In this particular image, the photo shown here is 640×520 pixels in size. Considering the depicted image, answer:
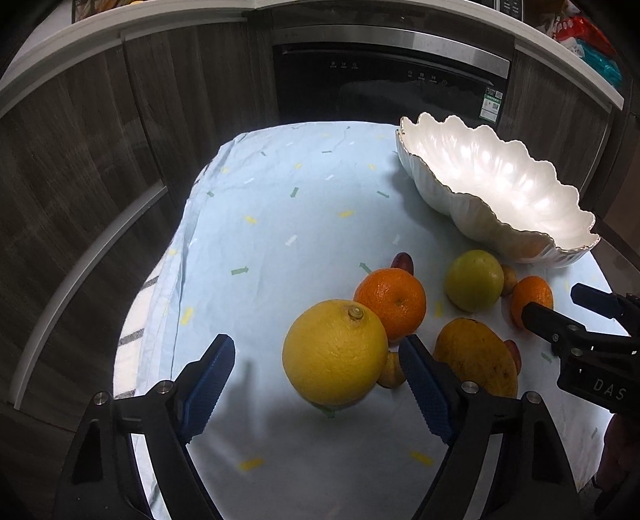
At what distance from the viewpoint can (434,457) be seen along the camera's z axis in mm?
99

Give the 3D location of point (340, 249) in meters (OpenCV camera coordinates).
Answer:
(0.017, -0.009, 0.206)

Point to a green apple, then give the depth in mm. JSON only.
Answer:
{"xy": [474, 280], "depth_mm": 146}

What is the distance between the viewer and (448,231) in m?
0.22

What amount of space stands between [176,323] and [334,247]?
141 millimetres

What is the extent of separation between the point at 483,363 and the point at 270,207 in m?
0.22

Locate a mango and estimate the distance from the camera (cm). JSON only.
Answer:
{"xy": [476, 357], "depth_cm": 11.0}

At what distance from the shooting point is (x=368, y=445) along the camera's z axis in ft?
0.36

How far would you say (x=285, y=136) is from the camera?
0.36 meters

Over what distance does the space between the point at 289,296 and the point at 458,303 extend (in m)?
0.12

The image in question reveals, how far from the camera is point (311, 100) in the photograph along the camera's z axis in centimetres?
56.8

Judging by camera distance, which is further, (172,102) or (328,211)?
(172,102)

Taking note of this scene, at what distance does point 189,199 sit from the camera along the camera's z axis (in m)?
0.25

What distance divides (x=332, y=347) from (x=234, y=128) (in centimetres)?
63.8

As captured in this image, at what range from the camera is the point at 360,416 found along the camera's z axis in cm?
12.1

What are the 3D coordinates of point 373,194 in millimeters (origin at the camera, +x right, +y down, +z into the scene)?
(58, -72, 259)

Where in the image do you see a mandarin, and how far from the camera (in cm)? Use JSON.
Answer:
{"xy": [390, 303], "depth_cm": 13.5}

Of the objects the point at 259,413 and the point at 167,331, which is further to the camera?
the point at 167,331

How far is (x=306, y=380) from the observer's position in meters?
0.10

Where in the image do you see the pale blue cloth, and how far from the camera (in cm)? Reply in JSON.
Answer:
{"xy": [279, 191], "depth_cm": 25.9}

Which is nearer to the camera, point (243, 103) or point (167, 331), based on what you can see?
point (167, 331)
